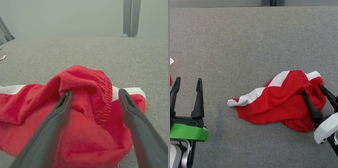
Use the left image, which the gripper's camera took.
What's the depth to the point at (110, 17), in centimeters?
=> 57.5 cm
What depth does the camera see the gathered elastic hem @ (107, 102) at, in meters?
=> 0.119 m
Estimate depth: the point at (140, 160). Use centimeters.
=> 6.0 cm
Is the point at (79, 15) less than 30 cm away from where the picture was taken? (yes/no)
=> no
